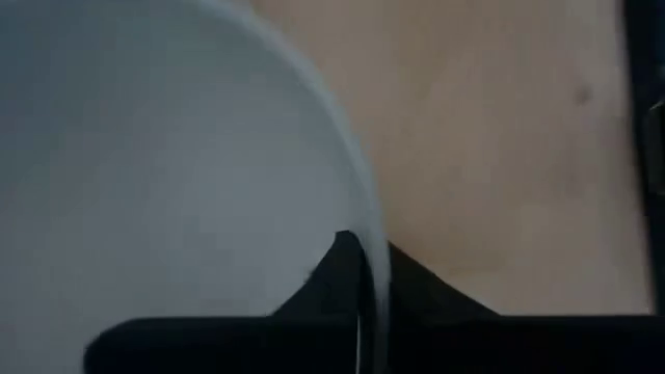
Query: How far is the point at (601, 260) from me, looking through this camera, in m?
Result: 0.171 m.
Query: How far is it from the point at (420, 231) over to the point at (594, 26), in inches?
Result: 5.6 in.
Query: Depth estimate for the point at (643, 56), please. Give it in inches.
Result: 6.6 in.
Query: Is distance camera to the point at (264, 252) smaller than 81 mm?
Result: No.
